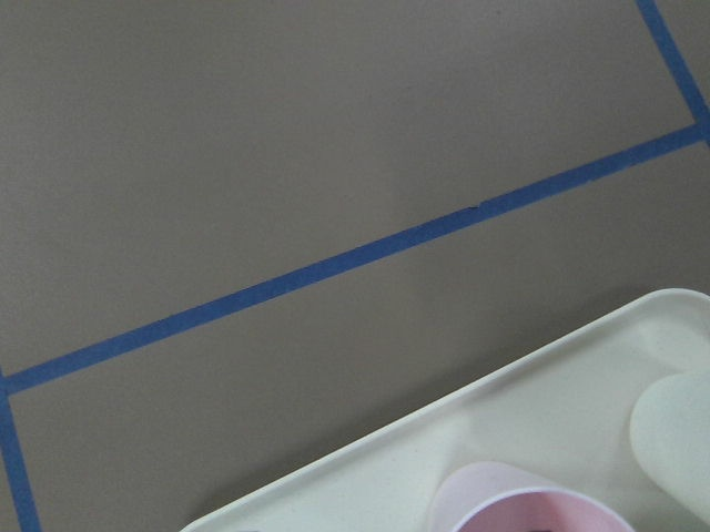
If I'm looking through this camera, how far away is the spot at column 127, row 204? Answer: Approximately 27.8 cm.
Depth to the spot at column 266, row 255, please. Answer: Approximately 27.2 cm.
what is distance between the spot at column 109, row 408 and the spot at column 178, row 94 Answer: Approximately 17.2 cm.
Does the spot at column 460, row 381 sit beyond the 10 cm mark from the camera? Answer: Yes.
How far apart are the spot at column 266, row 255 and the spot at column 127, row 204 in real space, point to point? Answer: Approximately 8.1 cm.
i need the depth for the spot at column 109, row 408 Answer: Approximately 26.1 cm.
